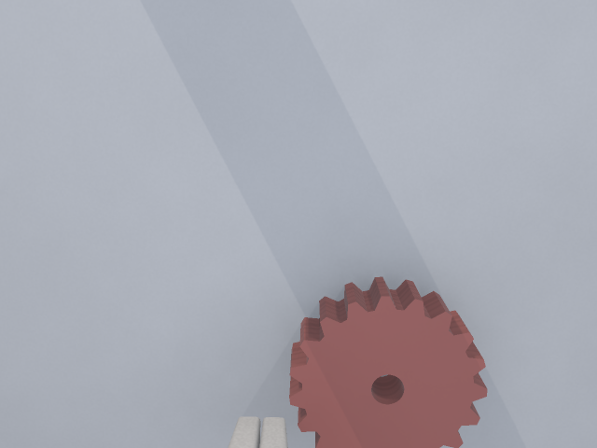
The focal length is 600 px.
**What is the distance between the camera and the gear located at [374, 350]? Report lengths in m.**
About 0.153 metres from the camera.

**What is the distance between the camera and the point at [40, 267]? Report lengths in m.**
About 0.166 metres from the camera.

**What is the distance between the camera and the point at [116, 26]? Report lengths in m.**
About 0.150 metres from the camera.

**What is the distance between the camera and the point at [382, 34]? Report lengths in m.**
About 0.149 metres from the camera.

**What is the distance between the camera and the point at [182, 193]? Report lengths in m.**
About 0.160 metres from the camera.

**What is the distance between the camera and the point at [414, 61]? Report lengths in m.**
About 0.151 metres from the camera.

